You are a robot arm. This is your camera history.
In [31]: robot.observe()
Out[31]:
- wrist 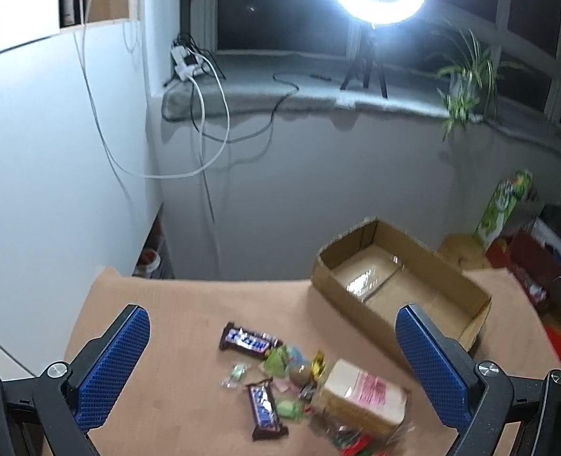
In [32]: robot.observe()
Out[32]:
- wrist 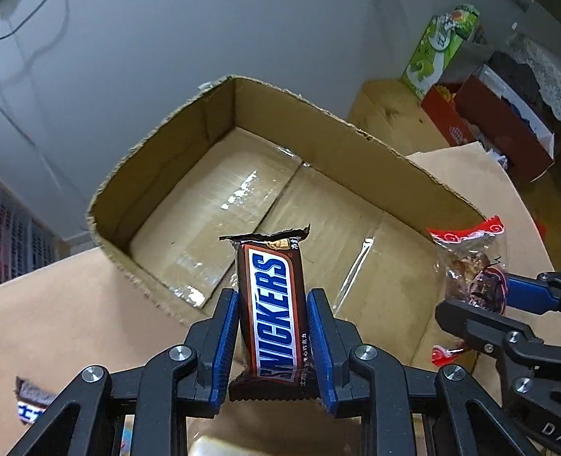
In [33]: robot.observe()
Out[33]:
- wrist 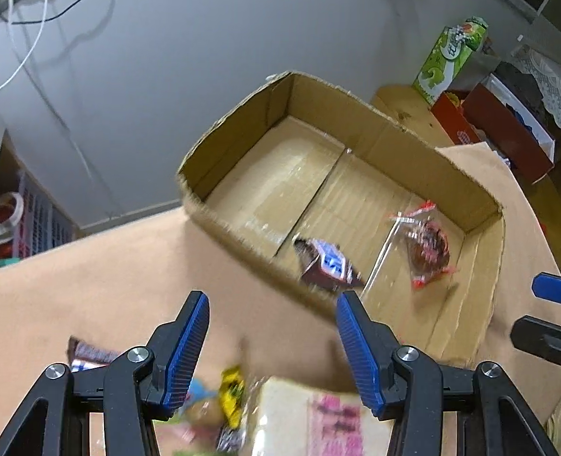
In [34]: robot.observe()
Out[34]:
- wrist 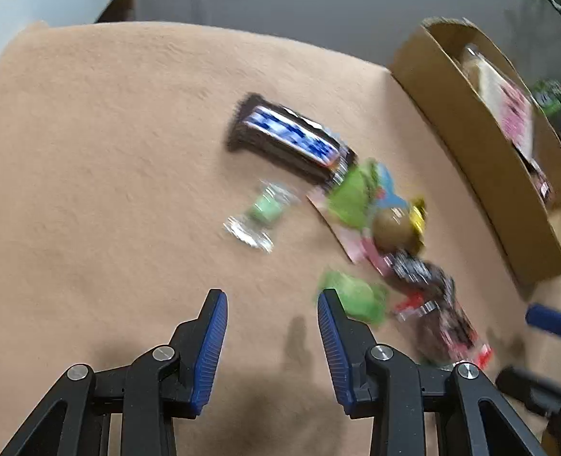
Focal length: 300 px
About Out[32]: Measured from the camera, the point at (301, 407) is 18 cm away.
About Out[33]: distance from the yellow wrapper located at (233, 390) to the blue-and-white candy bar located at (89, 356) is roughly 11 cm
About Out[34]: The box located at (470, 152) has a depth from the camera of 21 cm.
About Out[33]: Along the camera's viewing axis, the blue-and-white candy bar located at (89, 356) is 17 cm out.
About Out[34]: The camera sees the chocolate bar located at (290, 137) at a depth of 16 cm.
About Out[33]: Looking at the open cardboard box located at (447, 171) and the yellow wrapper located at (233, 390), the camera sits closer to the yellow wrapper.
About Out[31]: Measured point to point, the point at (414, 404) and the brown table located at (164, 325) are 36 cm apart.
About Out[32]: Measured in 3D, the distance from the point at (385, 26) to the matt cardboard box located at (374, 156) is 57 cm.
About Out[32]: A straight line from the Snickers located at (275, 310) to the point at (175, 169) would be 16 cm long.
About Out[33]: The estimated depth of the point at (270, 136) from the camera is 29 cm.
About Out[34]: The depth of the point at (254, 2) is 50 cm.
